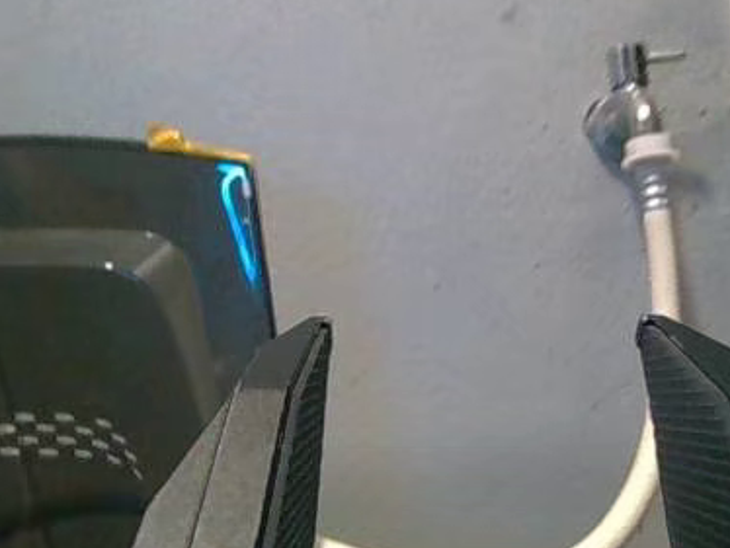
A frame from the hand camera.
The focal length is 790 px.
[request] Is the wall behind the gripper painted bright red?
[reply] No, it's a pale grey-blue.
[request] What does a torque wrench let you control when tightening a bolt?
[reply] It lets you control how much turning force is applied to the bolt.
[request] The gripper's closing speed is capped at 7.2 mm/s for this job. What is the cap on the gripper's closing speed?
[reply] The gripper's closing speed is capped at 7.2 mm/s.
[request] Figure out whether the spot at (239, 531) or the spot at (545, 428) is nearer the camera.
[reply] Between the spot at (545, 428) and the spot at (239, 531), the one more in the foreground is the spot at (239, 531).
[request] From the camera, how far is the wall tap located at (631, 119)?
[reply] The distance between the lens and the wall tap located at (631, 119) is 52.1 cm.
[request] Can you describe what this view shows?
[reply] Two dark gripper fingers reach in from the bottom of the view toward a plain, pale grey-blue wall. A shiny metal tap with a pale hose attached is fixed to the wall on the right. On the left is a dark, glossy object with a bright blue patch and a piece of yellow material at its top corner.
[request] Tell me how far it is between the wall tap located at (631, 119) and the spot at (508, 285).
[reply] The direct distance between the wall tap located at (631, 119) and the spot at (508, 285) works out to 15.0 cm.
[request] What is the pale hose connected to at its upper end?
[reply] Its upper end is attached to the underside of the metal tap on the wall.
